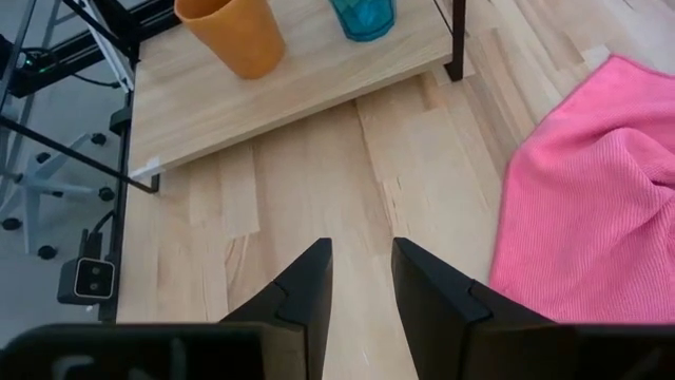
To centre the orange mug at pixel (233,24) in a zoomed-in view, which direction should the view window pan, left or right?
left
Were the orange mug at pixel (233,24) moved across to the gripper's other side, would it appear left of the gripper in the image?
no
